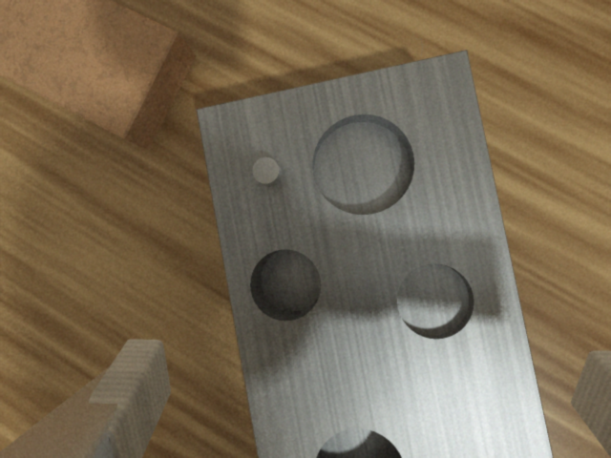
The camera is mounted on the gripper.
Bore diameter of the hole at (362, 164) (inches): 1.2 inches
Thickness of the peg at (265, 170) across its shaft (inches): 0.3 inches
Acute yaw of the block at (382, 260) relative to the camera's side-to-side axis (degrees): 79°
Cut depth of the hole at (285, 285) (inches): 0.6 inches
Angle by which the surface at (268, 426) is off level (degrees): 0°
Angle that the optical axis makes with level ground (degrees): 85°
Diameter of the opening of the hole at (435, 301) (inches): 0.9 inches
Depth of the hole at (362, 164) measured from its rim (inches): 0.3 inches
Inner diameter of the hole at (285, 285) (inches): 0.9 inches
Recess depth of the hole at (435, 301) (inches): 0.2 inches
